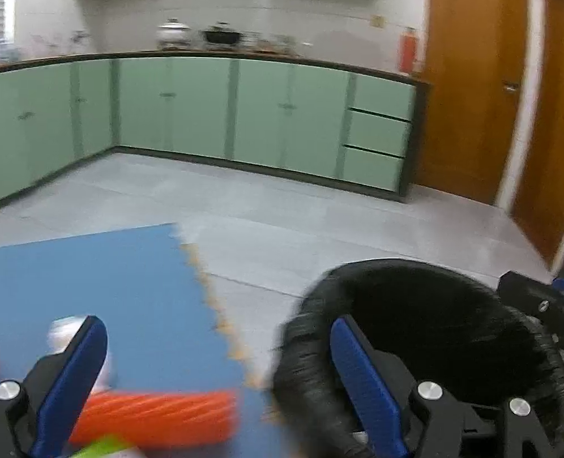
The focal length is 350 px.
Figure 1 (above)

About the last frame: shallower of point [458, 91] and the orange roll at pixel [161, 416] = The orange roll at pixel [161, 416].
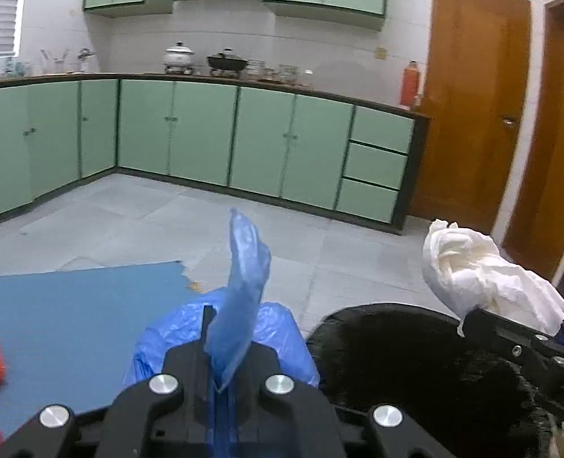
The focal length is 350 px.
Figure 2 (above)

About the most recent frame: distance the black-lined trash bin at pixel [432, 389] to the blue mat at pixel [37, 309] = 0.54 m.
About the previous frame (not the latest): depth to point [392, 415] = 0.07 m.
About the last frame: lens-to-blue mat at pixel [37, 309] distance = 0.33 m.
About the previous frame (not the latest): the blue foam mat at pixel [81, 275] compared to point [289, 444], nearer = Point [289, 444].
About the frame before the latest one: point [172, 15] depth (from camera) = 2.32 m.
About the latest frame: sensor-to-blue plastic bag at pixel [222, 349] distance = 0.08 m.
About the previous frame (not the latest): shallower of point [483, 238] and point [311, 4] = Point [483, 238].
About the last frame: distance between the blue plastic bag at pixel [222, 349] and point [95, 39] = 3.16 m.
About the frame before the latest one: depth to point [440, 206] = 2.19 m.
